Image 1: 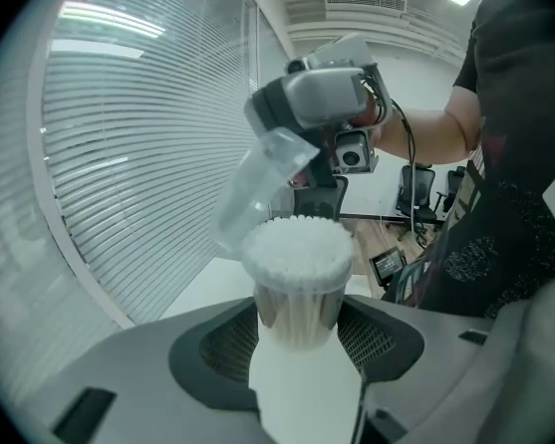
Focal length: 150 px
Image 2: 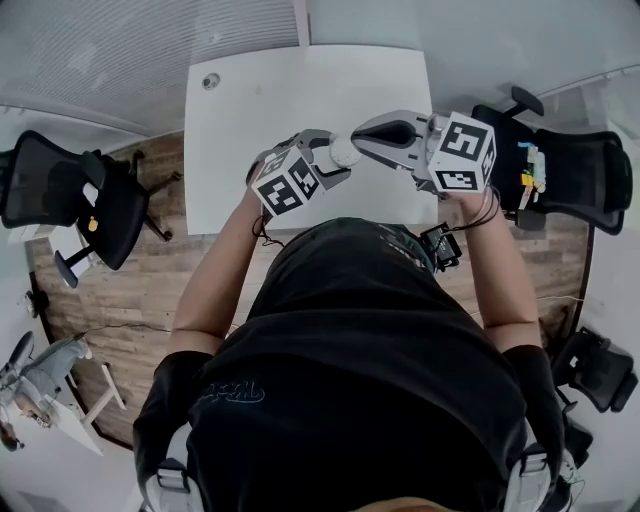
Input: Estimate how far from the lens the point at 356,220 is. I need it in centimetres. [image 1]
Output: 215.3
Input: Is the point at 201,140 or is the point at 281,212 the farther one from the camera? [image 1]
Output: point at 281,212
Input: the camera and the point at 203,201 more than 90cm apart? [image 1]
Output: No
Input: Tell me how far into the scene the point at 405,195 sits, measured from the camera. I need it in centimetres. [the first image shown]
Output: 165.4
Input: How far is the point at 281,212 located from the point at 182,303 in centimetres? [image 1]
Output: 125.6
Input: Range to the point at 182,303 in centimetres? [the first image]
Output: 40.8
